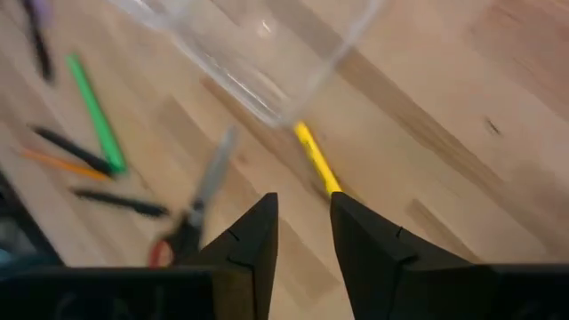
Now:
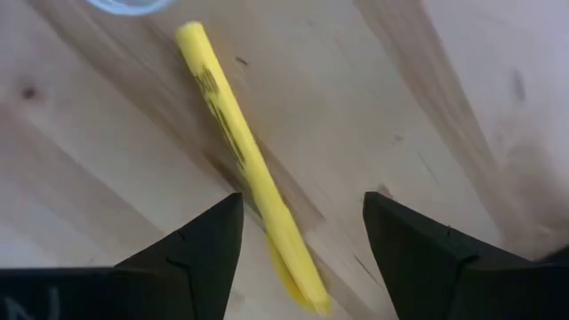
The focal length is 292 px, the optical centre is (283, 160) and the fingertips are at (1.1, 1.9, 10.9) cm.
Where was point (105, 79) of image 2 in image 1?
[270, 152]
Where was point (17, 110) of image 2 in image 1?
[238, 167]
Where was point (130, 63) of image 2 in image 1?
[280, 145]
